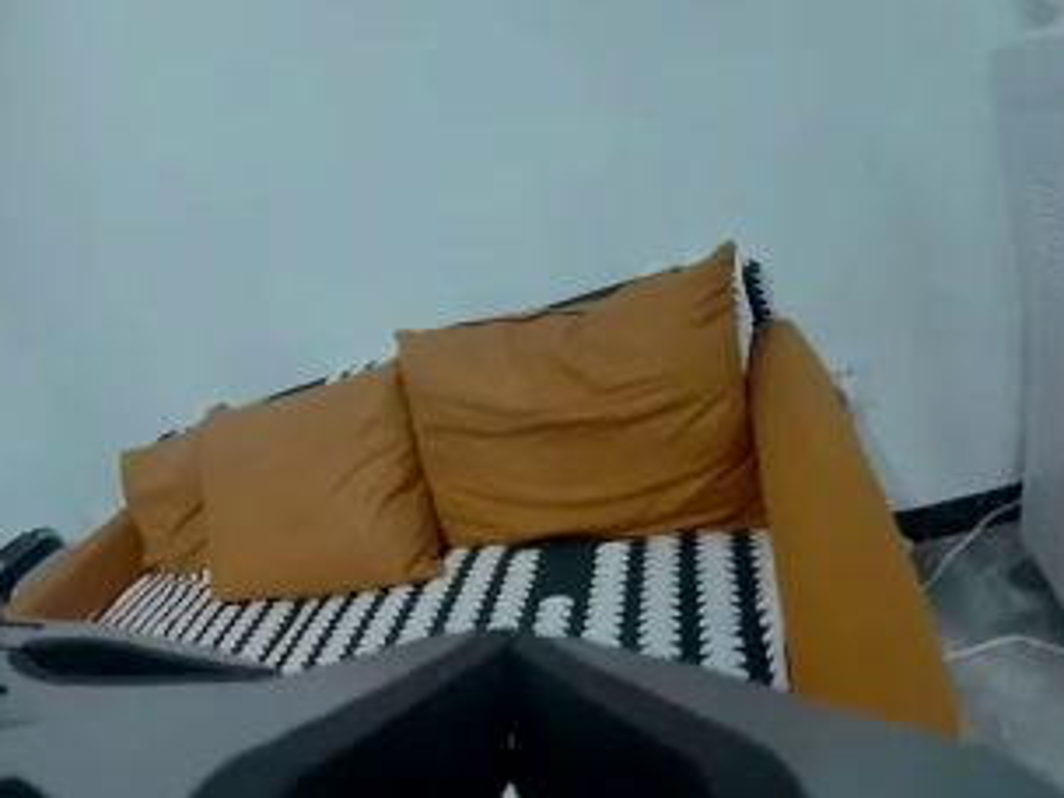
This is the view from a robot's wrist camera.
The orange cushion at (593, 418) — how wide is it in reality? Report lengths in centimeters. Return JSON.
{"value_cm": 30}

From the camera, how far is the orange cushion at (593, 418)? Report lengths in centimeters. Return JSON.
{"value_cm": 65}

